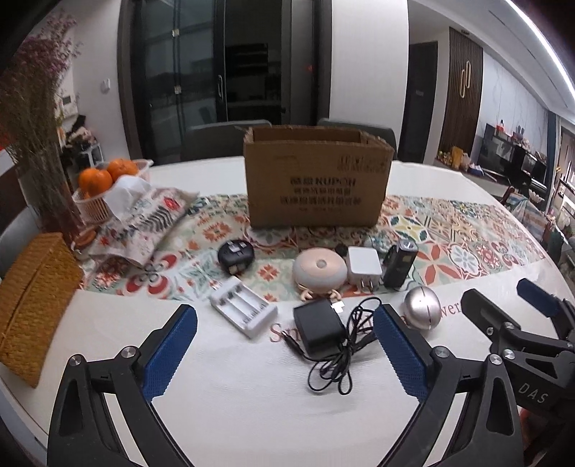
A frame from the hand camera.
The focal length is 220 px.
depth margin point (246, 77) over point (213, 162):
1794 millimetres.
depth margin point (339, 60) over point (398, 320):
959 millimetres.
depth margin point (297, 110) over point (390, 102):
253 millimetres.
